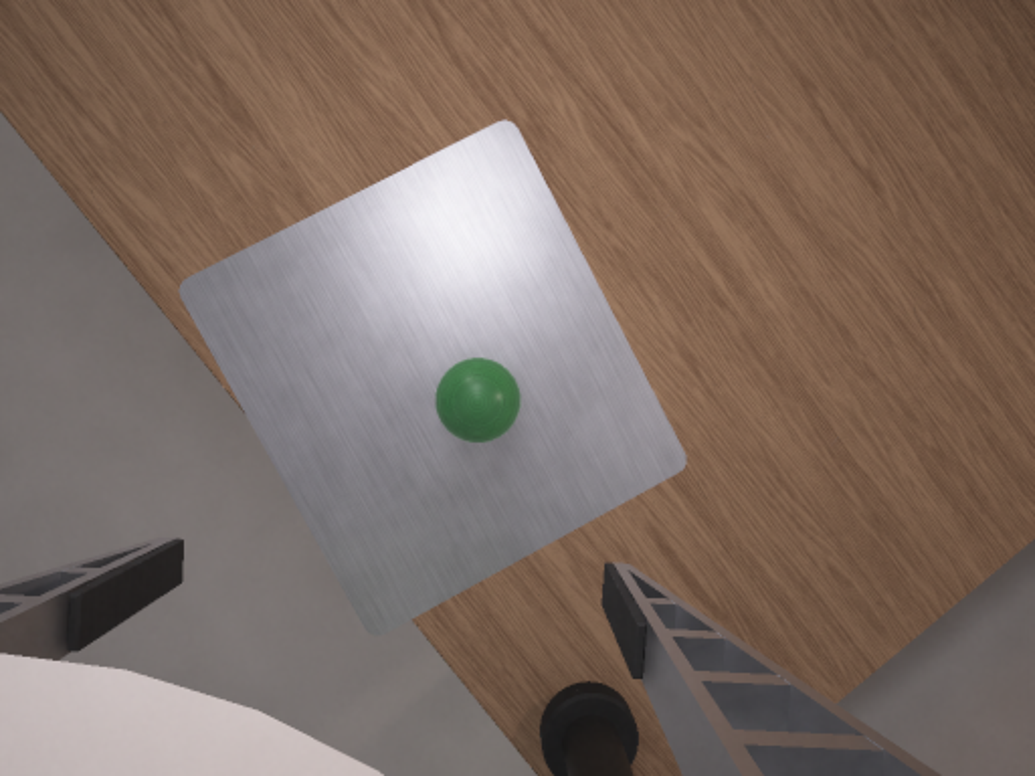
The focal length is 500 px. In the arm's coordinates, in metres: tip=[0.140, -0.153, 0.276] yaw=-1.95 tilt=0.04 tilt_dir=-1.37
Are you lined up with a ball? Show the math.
Ball: pixel (478, 401)
Where the gripper would land: (460, 437)
Gap right in the image: about 0.013 m
Gap up in the image: about 0.032 m
Image right, in the arm's axes = (cos(yaw), sin(yaw)) = (cos(-1.95), sin(-1.95)) = (-0.370, -0.929)
Image up, in the arm's axes = (-sin(yaw), cos(yaw)) = (0.929, -0.370)
Move = gap right * image right + gap up * image up = 0.013 * (-0.370, -0.929) + 0.032 * (0.929, -0.370) = (0.025, -0.024) m
Goal = tip + move = (0.140, -0.153) + (0.025, -0.024) = (0.165, -0.177) m
Distance to move = sqrt(0.025^2 + (-0.024)^2) = 0.035 m
Lined up (within 0.02 m)? 0.035 >= 0.02, so no
